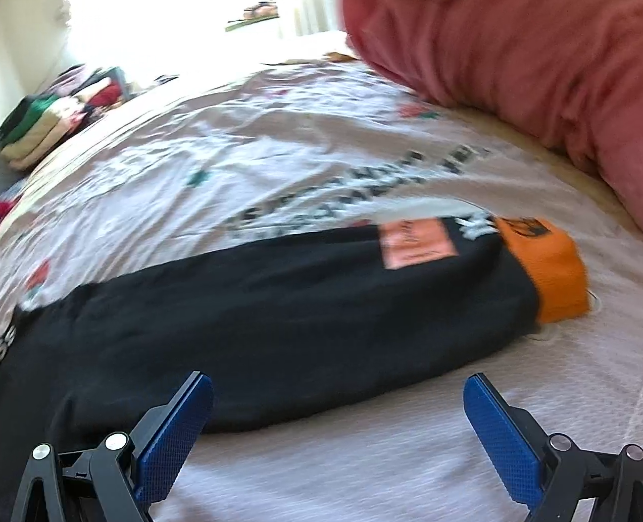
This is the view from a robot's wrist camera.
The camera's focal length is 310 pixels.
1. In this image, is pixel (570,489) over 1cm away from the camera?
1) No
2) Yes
2)
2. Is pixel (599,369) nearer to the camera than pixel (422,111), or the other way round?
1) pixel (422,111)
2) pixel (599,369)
2)
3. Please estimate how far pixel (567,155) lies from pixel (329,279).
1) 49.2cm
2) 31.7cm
2)
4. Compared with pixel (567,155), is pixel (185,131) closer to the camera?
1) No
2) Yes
1)
